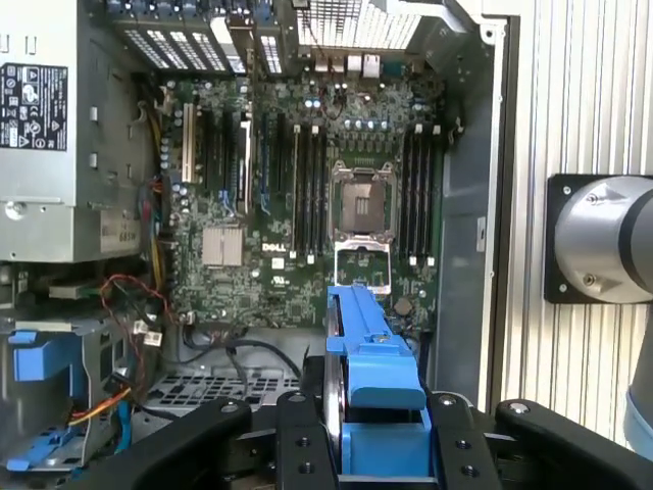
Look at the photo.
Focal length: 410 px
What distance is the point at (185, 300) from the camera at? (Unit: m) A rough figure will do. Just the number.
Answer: 0.47
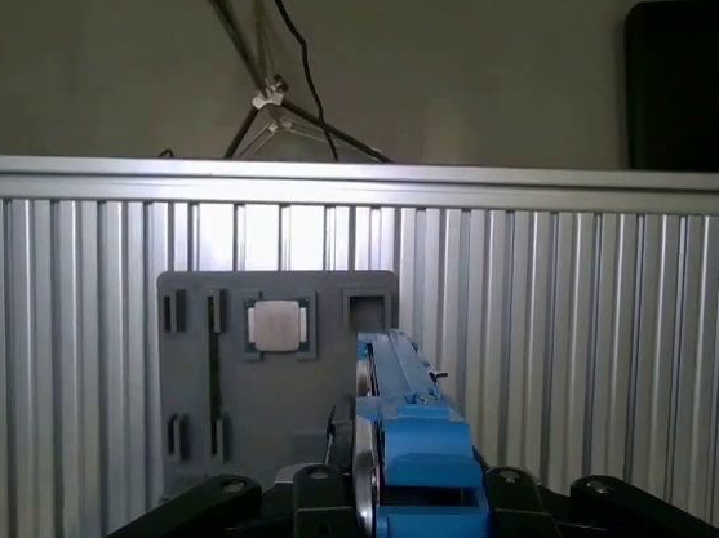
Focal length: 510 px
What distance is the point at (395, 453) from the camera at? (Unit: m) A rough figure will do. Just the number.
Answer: 0.11
